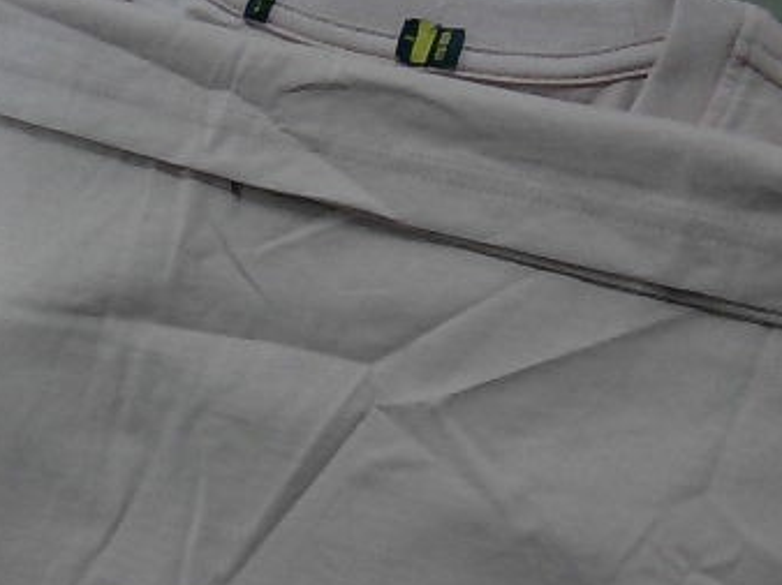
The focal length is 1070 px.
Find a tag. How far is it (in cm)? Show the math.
Pixel: (429, 47)
Edges: (398, 38), (459, 52)
Size in pixels = √((459 − 398)² + (52 − 38)²) = 63 px
True size ≈ 1.7 cm
Distance from the camera = focal length × true size ÷ size in pixels = 1070 × 1.7 ÷ 63 = 28.9 cm
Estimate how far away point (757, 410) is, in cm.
26.4
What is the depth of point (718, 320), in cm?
26.8
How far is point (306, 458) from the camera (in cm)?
29.5
